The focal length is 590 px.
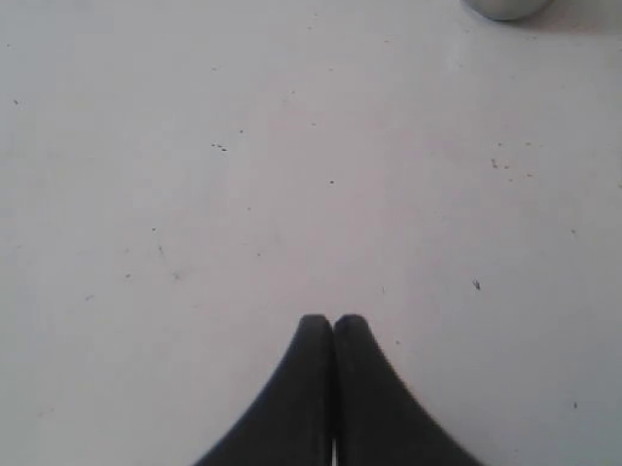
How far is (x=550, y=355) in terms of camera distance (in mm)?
250

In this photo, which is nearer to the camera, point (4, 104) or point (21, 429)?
point (21, 429)

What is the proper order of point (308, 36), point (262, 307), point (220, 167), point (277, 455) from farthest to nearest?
point (308, 36), point (220, 167), point (262, 307), point (277, 455)

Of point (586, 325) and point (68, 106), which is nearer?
point (586, 325)

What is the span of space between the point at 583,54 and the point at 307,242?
23.0 cm

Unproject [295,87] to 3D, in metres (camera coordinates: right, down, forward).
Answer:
(-0.009, -0.087, 0.351)

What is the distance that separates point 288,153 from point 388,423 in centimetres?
24.9

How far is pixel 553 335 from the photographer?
0.255 m

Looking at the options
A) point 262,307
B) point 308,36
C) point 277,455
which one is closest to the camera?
point 277,455

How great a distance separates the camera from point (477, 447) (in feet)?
0.744

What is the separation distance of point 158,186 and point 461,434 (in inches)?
7.24

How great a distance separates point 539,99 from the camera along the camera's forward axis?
0.347m

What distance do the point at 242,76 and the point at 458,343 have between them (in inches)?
8.05

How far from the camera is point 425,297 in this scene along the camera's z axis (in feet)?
0.871

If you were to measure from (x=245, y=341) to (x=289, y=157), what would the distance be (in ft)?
0.354

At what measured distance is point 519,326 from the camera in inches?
10.14

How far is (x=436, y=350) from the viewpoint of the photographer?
25.0 cm

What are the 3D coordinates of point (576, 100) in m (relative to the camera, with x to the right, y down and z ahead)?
(0.157, -0.078, 0.347)

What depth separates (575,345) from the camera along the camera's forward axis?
25.3cm

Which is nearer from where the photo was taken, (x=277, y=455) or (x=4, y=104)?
(x=277, y=455)

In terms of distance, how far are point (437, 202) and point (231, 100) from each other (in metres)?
0.134

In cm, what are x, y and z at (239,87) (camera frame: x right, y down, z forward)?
(-4.2, -8.7, 35.1)

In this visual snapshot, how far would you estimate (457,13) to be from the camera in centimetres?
39.9
